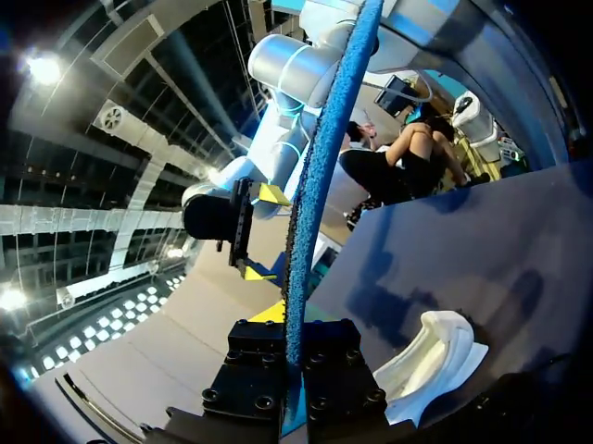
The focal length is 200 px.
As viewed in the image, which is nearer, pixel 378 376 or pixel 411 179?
pixel 378 376

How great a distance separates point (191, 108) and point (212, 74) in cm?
109.3

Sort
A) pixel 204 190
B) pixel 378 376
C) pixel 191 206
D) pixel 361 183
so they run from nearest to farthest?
1. pixel 378 376
2. pixel 191 206
3. pixel 204 190
4. pixel 361 183

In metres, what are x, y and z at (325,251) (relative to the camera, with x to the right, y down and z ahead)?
(0.289, 0.232, 1.811)

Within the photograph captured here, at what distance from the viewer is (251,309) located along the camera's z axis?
2527 mm

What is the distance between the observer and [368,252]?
0.684 metres

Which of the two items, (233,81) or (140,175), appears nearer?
(140,175)

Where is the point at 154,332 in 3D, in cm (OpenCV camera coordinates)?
(-161.5, 122.3, 157.2)

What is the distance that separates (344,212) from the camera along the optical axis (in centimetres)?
209.4

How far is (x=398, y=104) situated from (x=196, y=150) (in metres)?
5.646

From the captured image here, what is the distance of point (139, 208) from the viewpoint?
4.158 metres

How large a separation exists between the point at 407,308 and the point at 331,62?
19.62 inches

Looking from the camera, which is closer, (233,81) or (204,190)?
(204,190)

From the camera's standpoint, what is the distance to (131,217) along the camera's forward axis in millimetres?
3996

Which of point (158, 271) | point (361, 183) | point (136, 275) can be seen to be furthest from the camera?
point (158, 271)

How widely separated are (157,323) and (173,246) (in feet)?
19.227

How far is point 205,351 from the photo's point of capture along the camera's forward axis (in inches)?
73.02

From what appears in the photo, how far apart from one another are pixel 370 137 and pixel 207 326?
2741 millimetres

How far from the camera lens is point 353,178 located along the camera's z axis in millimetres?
1278

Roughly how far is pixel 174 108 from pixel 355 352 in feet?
18.229

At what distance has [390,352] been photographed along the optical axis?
0.294 meters

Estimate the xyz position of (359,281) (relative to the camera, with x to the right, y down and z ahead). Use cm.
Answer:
(21.8, 18.6, 61.5)

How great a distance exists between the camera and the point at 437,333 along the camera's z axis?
0.144 m
